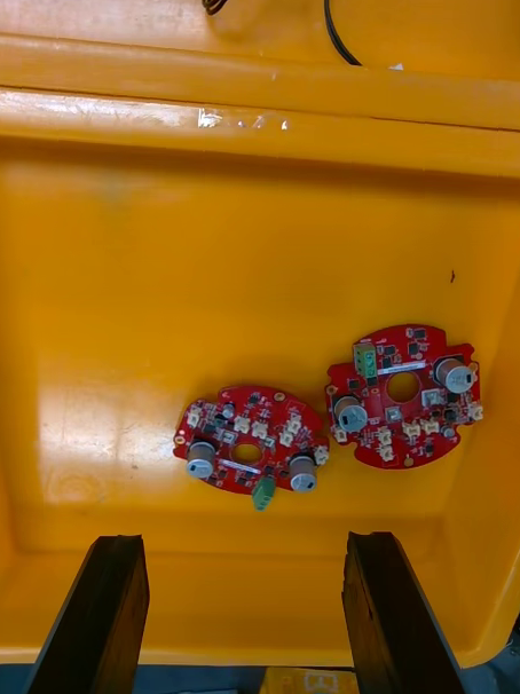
**Question:** Depth of point (52, 133) from the viewer?
**Answer:** 6.0 inches.

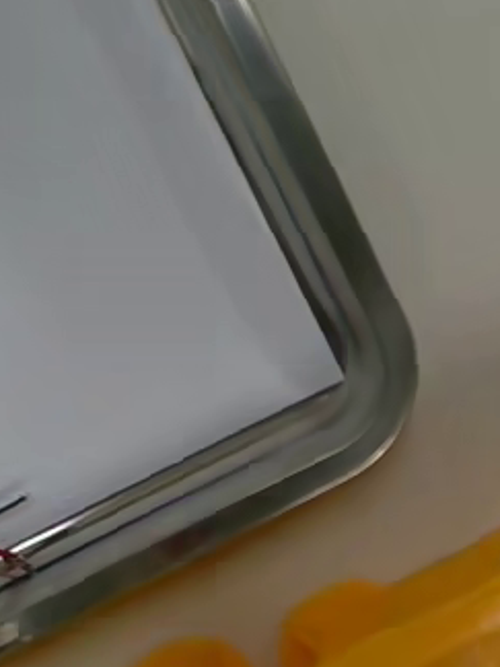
**Question:** Depth of point (377, 11) from the viewer?
**Answer:** 11.2 inches.

